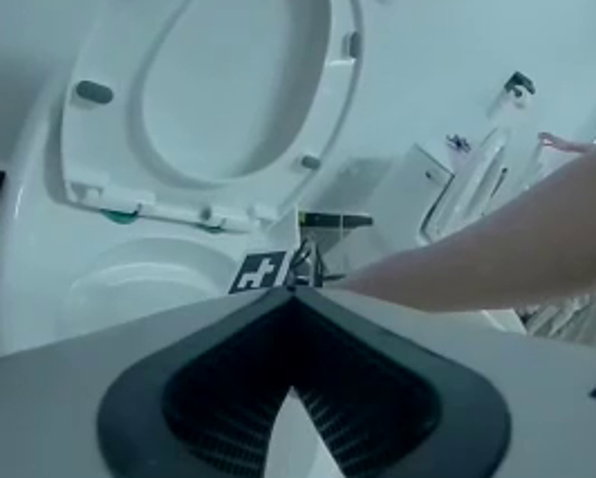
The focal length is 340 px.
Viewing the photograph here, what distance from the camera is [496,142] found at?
3.313 ft

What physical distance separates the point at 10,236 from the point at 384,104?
107.8 cm

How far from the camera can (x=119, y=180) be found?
374mm

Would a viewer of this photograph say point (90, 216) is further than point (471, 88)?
No

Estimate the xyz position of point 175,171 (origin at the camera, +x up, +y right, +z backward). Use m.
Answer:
(0.075, -0.148, -0.390)

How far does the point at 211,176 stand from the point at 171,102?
0.119 meters

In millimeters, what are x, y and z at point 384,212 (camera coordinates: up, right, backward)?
(86, 302, -1187)

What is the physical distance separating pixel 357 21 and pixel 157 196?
36.1 cm

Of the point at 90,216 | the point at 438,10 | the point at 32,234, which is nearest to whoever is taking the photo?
the point at 32,234

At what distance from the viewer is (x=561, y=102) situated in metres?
1.988

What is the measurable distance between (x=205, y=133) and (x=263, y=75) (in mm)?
111

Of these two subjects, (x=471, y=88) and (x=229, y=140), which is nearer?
(x=229, y=140)

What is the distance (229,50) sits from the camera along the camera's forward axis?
0.355 meters

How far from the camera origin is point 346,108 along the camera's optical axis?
474 millimetres

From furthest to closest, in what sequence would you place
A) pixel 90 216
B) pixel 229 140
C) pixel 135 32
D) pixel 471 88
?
pixel 471 88 → pixel 229 140 → pixel 90 216 → pixel 135 32

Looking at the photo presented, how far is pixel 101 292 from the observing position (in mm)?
425

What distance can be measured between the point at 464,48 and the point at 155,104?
1.163m

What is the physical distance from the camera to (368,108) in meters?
1.046

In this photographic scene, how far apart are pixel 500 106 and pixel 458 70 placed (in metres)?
0.629

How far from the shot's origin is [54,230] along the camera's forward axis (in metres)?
0.354

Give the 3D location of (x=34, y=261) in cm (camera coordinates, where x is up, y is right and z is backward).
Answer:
(-4.3, -28.5, -32.8)

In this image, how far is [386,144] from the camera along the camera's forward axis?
4.203 ft

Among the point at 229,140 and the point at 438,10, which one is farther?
the point at 438,10
